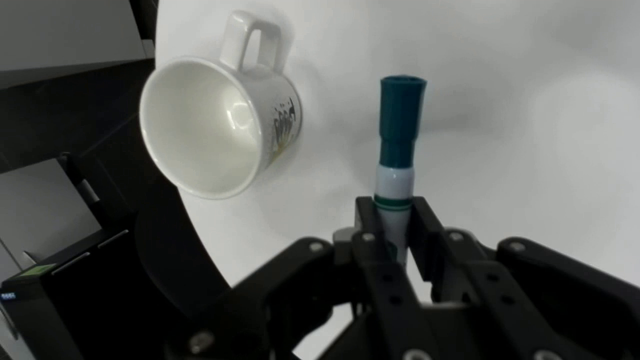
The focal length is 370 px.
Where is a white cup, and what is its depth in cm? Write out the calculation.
Position in the image: (215, 127)
Endpoints: (155, 162), (283, 67)
Span in the image = sqrt((283 - 155)**2 + (162 - 67)**2) = 159 px
True span ~ 12.3 cm
Distance = focal length * true span / span in the image = 370 * 12.3 / 159 = 28.6 cm
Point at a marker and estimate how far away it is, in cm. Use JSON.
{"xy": [402, 117], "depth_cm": 14.1}
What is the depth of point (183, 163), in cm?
26.7
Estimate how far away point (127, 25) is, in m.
1.006
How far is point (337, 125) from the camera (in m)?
0.297
